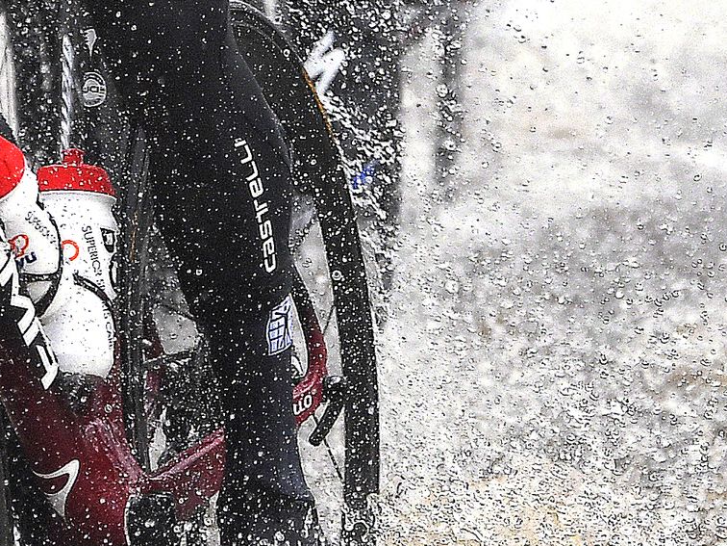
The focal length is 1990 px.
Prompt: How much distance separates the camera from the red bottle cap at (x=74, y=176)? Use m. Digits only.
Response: 1.93

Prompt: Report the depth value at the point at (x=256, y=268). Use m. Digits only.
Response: 1.92

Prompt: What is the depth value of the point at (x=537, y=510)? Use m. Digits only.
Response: 2.38

